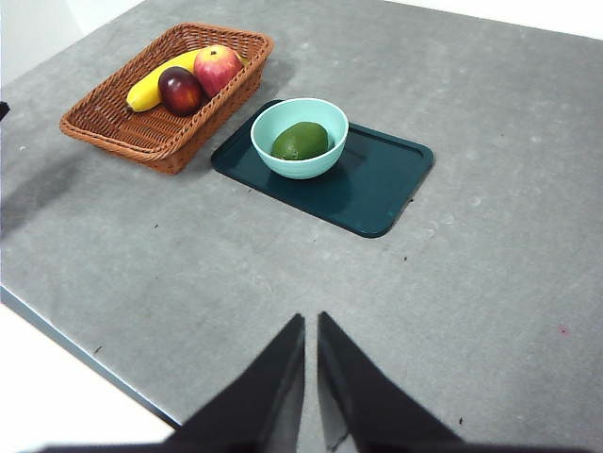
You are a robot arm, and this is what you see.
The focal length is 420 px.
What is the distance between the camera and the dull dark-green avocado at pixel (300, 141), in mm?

516 mm

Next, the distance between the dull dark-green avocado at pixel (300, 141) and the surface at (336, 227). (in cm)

11.5 cm

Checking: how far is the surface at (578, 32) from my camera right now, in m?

0.692 m

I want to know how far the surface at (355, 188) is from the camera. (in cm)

52.9 cm

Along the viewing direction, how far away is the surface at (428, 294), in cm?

43.4 cm

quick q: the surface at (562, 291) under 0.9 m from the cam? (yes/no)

yes

